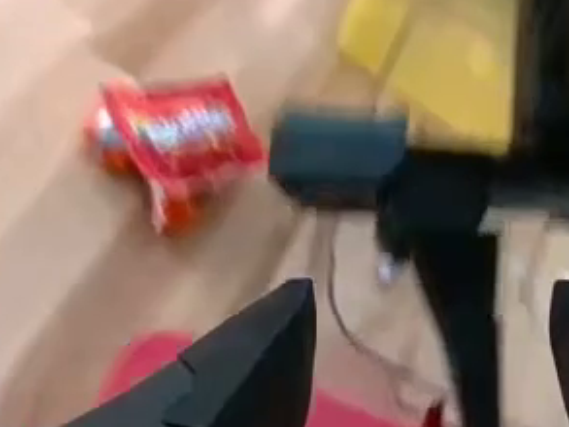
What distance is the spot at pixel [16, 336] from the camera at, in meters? 0.313 m
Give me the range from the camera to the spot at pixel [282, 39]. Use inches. 18.8 in
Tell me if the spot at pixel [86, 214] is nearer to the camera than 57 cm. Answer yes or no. Yes
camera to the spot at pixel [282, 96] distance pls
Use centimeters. 44.9 cm
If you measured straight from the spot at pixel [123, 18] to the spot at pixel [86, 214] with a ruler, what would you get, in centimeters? 14.9 cm
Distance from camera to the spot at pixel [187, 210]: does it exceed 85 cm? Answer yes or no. No
